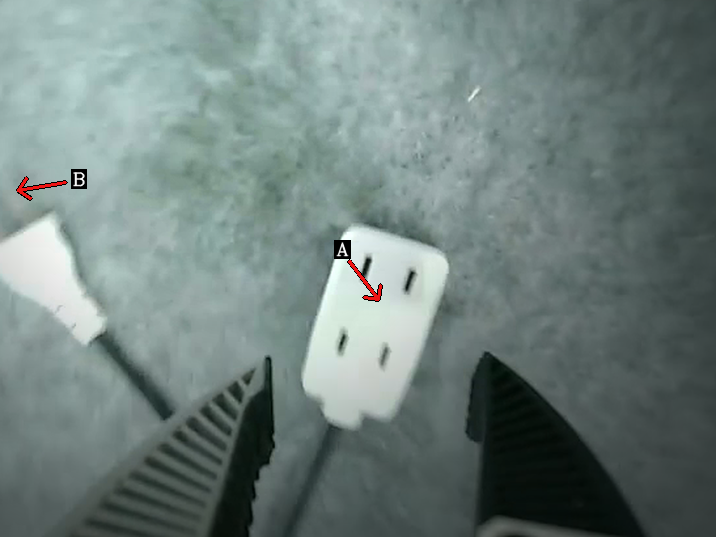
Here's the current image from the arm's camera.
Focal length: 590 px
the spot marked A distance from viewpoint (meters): 0.159
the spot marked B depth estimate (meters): 0.188
